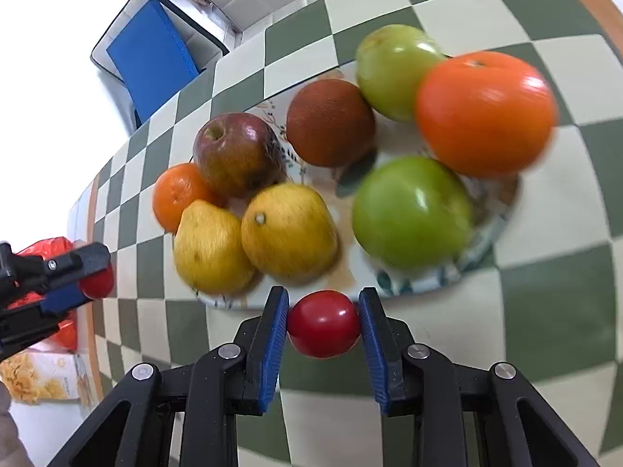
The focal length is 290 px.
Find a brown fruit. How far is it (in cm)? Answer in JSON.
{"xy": [330, 122], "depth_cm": 15.5}
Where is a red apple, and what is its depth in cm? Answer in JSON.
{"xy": [236, 150], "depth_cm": 18.2}
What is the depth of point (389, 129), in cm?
18.3
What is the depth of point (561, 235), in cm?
12.7
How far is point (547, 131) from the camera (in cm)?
8.6
